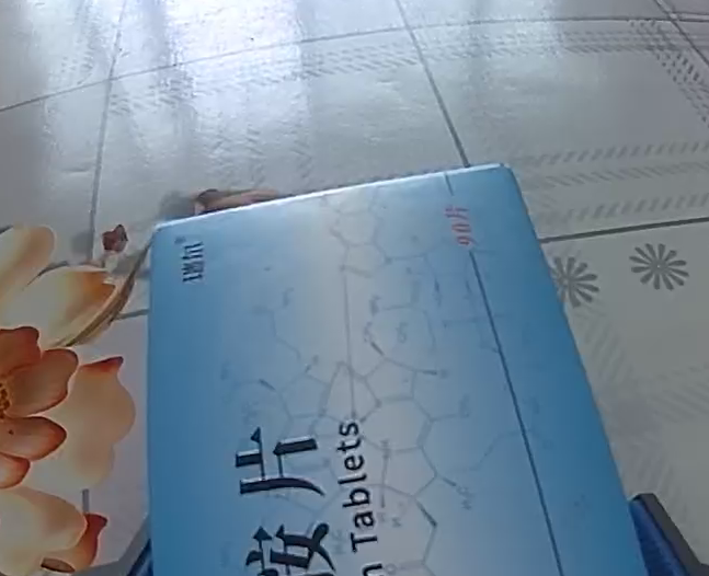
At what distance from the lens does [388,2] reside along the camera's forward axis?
8.71 inches

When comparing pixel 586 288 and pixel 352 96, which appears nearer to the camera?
pixel 586 288

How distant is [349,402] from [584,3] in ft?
0.633

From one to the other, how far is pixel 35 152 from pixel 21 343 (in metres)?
0.069

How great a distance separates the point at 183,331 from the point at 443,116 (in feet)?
0.356

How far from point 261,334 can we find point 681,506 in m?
0.087

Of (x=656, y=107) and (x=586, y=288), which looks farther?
(x=656, y=107)

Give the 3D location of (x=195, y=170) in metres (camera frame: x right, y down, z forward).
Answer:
(-0.043, -0.032, 0.176)

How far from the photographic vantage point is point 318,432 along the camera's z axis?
93 millimetres

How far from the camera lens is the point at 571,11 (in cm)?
21.8

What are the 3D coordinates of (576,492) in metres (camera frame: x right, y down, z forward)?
(0.030, 0.028, 0.086)

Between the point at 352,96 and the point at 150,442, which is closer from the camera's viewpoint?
the point at 150,442

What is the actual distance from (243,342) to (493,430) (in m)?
0.040

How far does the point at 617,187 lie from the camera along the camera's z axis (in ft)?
0.547

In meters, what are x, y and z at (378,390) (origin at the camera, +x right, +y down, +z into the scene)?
(0.003, 0.015, 0.096)

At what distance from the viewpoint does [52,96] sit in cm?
20.3

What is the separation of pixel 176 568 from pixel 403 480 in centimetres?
3.3

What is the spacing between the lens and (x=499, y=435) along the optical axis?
9.1 cm

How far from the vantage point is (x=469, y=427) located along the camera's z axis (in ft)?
0.303

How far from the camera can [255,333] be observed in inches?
4.09

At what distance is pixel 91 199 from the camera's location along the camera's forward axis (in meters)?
0.173

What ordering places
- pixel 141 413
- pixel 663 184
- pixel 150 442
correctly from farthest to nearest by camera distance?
pixel 663 184
pixel 141 413
pixel 150 442

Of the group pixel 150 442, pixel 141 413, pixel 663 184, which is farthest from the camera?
pixel 663 184
